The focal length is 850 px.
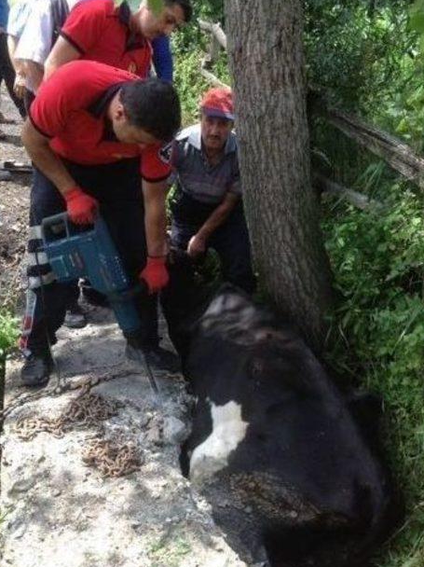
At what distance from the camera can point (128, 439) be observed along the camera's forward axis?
382 centimetres

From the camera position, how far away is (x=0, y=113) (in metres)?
9.97

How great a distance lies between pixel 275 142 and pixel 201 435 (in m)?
1.39

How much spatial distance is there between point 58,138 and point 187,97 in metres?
4.61

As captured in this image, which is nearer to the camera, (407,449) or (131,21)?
(407,449)

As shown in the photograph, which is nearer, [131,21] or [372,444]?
[372,444]

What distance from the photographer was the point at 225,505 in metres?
3.42

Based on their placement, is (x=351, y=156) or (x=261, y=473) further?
(x=351, y=156)

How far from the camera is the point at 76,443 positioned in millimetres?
3787

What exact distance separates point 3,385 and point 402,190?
7.81 ft

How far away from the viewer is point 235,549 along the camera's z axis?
3259mm

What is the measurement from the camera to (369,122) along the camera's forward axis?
14.8 ft

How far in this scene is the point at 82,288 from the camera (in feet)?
16.3

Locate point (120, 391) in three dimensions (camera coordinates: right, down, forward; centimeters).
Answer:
(-45, 53, 417)

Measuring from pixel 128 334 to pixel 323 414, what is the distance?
119cm

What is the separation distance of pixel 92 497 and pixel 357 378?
4.44 ft

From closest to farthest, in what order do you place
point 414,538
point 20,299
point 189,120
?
point 414,538 → point 20,299 → point 189,120

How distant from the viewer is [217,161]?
463 cm

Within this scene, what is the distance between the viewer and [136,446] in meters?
3.77

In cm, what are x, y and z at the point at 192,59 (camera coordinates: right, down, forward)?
(-20, -221, 853)

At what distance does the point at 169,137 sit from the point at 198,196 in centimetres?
116

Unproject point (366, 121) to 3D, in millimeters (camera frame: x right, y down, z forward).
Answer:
(801, -837, 4493)

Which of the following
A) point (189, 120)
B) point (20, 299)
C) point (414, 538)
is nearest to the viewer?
point (414, 538)
